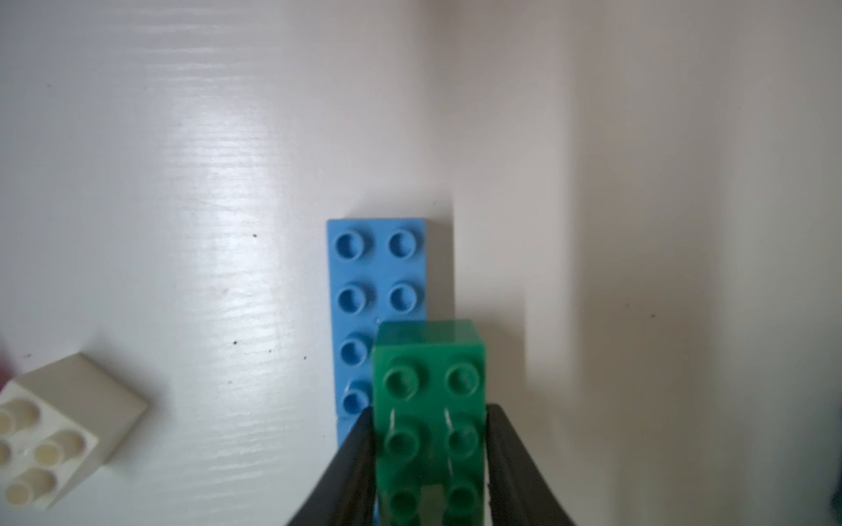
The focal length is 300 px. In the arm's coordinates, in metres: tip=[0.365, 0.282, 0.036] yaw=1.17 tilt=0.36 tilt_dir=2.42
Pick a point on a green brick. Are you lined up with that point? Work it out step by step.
Green brick: pixel (428, 364)
Where the gripper would land: (423, 428)
Gap right in the image ≈ -0.001 m
Gap up in the image ≈ 0.026 m
Image right, in the arm's axes = (cos(yaw), sin(yaw)) = (cos(1.17), sin(1.17)) = (0.390, 0.921)
Image up, in the arm's axes = (-sin(yaw), cos(yaw)) = (-0.921, 0.390)
Move = gap right · image right + gap up · image up = -0.001 · (0.390, 0.921) + 0.026 · (-0.921, 0.390) = (-0.024, 0.009) m
Target = tip + move = (0.365, 0.282) + (-0.024, 0.009) = (0.341, 0.291) m
Length of the move = √((-0.024)² + 0.009²) = 0.026 m
Lined up (within 0.02 m)? 0.026 ≥ 0.02, so no
